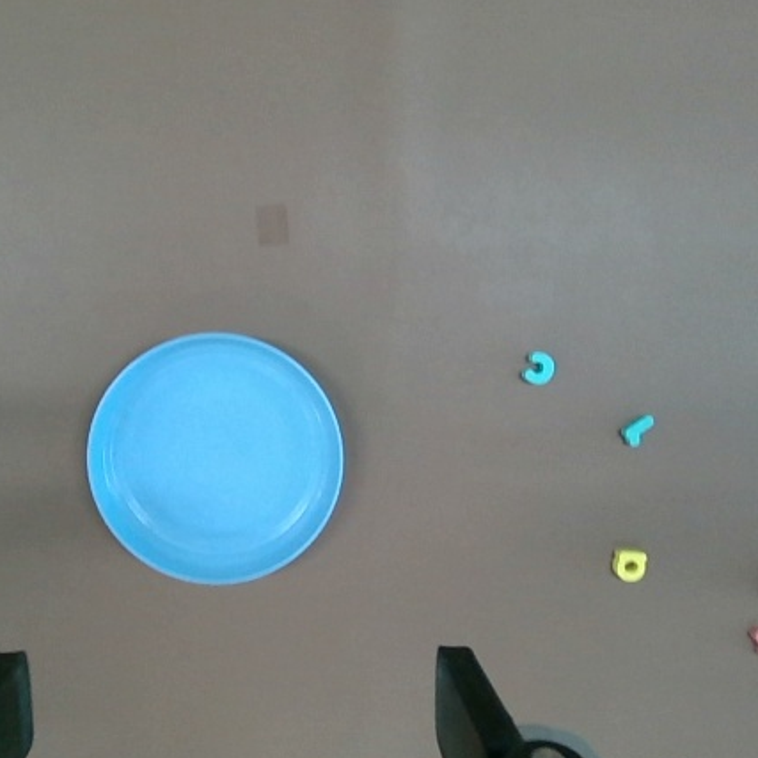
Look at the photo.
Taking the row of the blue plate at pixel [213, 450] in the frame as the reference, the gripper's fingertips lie below it.
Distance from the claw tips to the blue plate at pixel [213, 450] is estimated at 39 cm.
